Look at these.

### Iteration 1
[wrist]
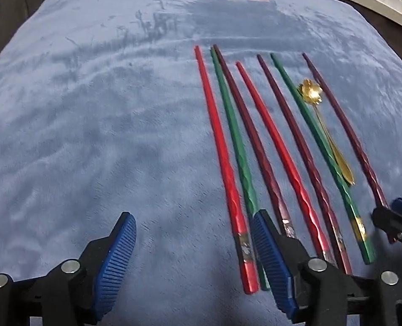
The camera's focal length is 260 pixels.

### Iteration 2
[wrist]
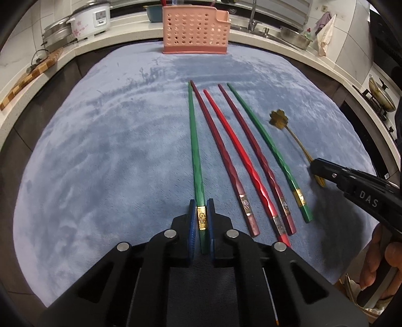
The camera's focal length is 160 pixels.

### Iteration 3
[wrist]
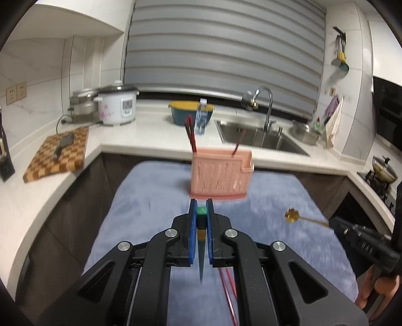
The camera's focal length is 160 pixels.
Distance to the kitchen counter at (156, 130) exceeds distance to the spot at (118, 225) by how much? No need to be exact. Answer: The kitchen counter at (156, 130) is farther by 0.43 m.
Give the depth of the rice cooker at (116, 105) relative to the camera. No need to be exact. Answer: Maybe 0.70 m.
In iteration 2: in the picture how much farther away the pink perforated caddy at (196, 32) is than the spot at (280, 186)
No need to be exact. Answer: Depth difference is 0.15 m.
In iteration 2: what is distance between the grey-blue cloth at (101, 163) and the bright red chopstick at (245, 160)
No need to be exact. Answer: ~0.15 m
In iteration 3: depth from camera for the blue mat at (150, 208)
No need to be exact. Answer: I'd estimate 0.40 m.
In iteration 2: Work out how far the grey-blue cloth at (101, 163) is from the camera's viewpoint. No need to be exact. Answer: Looks like 0.14 m.
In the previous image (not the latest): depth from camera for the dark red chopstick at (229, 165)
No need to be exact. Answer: About 0.15 m.
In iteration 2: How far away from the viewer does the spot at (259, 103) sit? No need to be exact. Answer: 0.22 m from the camera.
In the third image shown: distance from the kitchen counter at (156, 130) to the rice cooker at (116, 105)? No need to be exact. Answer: It's about 0.27 m.
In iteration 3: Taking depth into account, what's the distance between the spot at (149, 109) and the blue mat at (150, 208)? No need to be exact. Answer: They're about 0.88 m apart.
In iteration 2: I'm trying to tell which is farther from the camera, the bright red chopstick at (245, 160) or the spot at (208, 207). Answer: The bright red chopstick at (245, 160), by depth.
